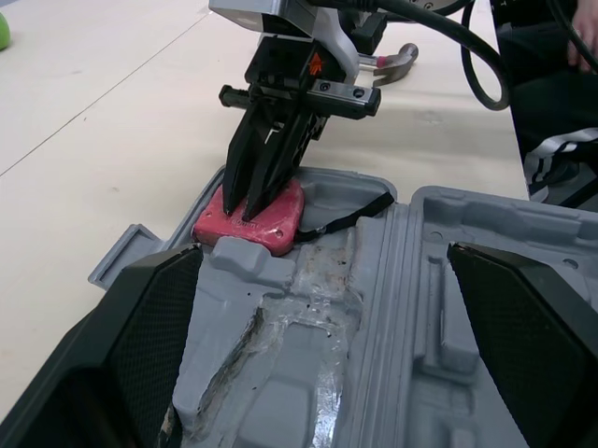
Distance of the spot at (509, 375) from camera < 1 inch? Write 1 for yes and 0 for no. 0
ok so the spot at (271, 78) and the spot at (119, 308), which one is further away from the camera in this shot the spot at (271, 78)
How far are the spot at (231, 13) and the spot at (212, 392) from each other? 7.1 inches
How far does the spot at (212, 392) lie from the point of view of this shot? 6.3 inches
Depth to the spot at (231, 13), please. 7.3 inches
